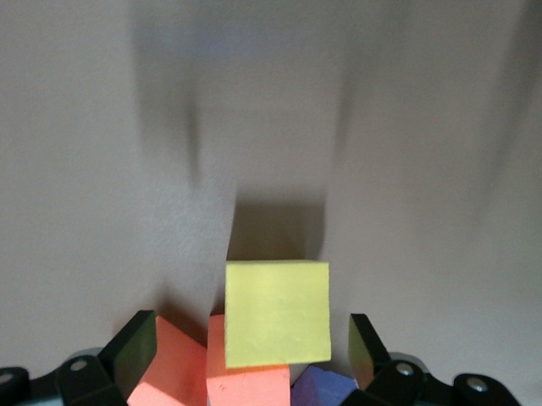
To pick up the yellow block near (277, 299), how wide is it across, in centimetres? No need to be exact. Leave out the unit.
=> 6
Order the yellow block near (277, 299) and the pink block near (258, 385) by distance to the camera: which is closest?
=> yellow block
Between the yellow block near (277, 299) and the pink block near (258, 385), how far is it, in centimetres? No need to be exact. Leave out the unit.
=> 8
